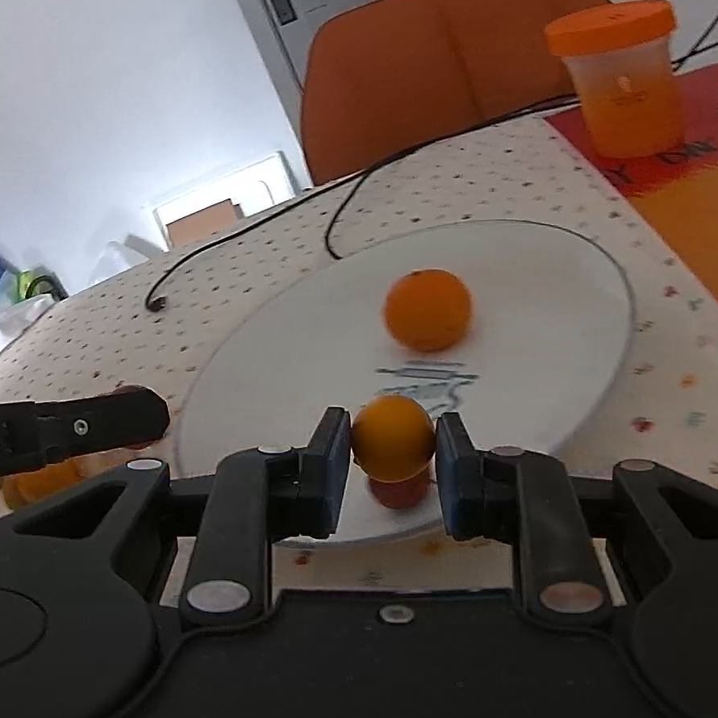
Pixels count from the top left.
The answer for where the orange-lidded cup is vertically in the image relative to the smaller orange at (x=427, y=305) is up.
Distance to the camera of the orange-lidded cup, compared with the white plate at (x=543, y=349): farther.
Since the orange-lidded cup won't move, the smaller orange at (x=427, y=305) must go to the right in the image to meet it.
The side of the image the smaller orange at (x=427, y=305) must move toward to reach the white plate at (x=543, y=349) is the right.
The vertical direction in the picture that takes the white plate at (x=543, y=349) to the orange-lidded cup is up.
